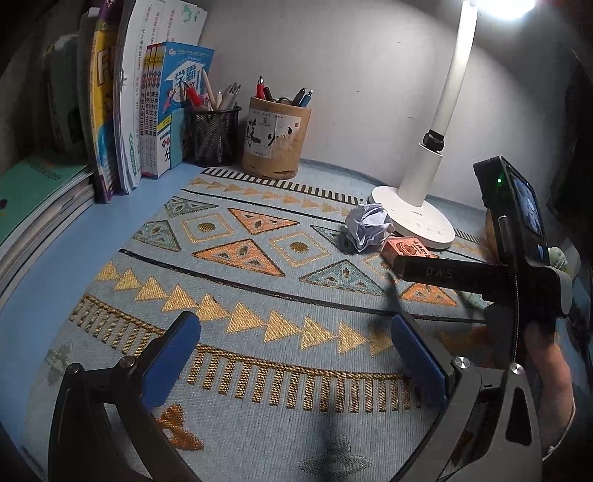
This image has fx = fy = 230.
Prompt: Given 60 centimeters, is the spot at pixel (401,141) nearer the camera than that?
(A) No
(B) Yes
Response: B

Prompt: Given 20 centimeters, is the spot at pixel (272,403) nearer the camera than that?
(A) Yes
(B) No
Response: A

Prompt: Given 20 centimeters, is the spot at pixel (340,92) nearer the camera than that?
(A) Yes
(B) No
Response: B

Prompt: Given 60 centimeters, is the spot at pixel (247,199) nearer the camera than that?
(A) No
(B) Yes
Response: B

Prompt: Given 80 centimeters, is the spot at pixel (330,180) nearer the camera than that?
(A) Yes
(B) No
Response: A

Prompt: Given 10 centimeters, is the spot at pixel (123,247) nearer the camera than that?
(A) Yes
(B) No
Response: B

